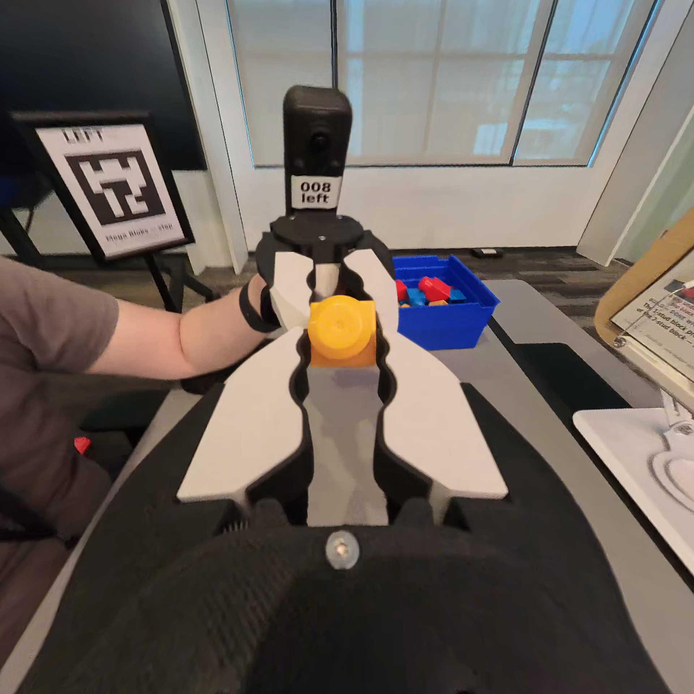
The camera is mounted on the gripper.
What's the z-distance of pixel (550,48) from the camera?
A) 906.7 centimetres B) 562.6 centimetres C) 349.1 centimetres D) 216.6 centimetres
D
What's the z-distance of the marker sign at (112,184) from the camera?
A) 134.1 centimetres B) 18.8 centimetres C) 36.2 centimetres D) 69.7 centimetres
D
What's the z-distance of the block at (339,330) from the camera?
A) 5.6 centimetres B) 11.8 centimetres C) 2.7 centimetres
B
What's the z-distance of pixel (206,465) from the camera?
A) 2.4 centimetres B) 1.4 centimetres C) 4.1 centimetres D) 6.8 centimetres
D
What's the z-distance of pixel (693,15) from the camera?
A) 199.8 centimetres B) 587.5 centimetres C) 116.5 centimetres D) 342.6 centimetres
A
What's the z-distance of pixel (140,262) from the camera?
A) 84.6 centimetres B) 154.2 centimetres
B
